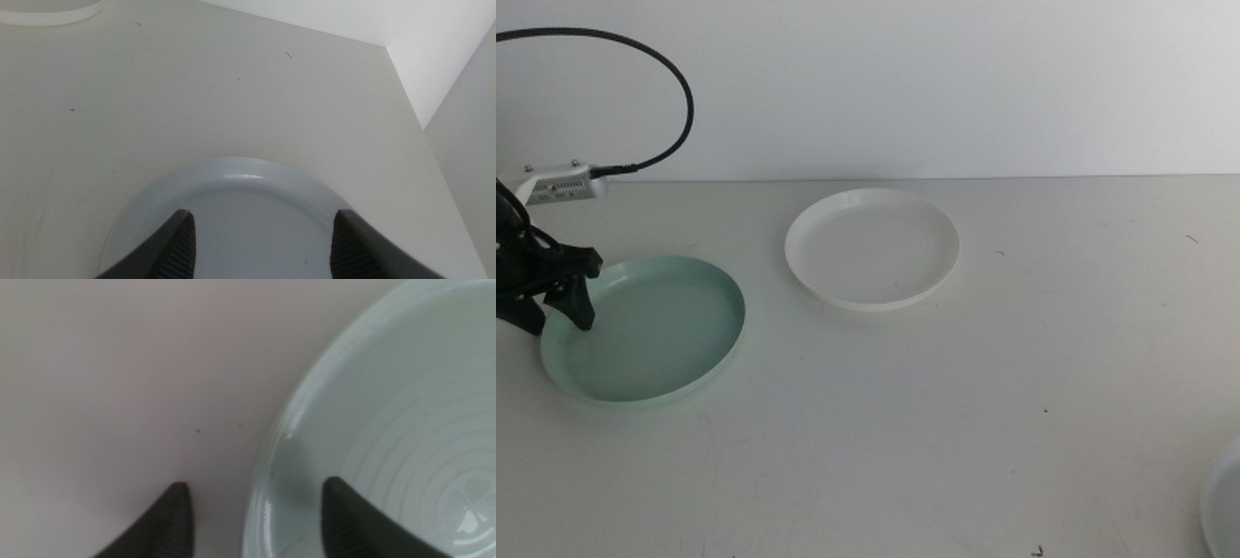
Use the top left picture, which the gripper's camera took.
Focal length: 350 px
The gripper's remaining advance to be level with the grey-blue bowl at pixel <232, 193> is 14.9 centimeters.
For the fingers to line up with the grey-blue bowl at pixel <232, 193>, the hand should shift 2.0 centimeters left.
